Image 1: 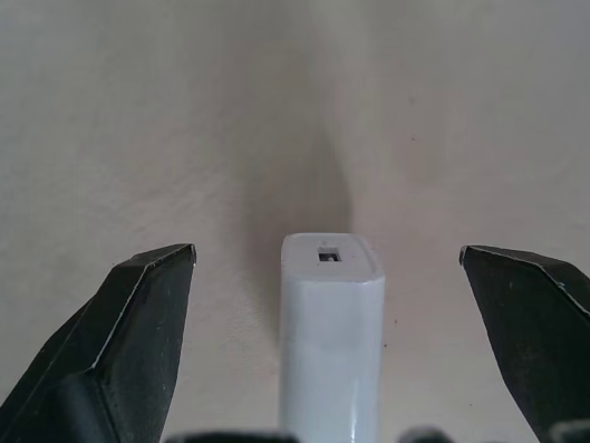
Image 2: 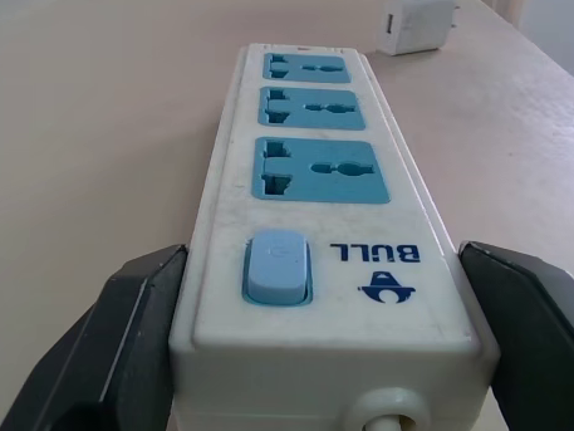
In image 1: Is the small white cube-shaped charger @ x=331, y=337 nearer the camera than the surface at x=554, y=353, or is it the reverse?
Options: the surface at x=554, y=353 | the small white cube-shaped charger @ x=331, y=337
the surface at x=554, y=353
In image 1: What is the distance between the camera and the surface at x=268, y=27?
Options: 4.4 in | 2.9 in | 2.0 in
4.4 in
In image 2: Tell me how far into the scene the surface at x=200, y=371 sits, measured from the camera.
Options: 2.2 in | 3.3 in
3.3 in
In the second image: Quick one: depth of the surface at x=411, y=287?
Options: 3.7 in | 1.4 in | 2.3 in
3.7 in
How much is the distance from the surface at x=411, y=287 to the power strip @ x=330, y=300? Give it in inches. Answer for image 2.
0.6 in.
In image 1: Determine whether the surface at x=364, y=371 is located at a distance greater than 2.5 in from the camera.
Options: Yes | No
Yes
